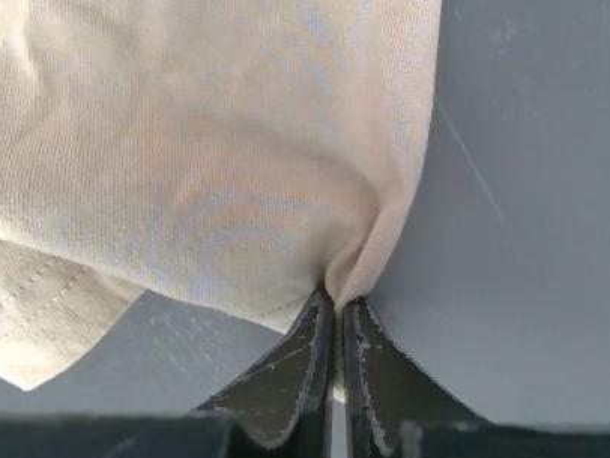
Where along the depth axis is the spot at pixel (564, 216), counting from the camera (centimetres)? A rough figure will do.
The range from the camera to the spot at pixel (564, 216) is 14 cm.
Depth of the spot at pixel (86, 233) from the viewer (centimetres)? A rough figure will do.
From the viewpoint of this photo, the spot at pixel (86, 233) is 14 cm away.
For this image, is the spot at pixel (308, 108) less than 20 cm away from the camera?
Yes
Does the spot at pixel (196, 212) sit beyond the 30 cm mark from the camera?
No
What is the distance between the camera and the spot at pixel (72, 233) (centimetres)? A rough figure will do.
The spot at pixel (72, 233) lies at roughly 14 cm from the camera.
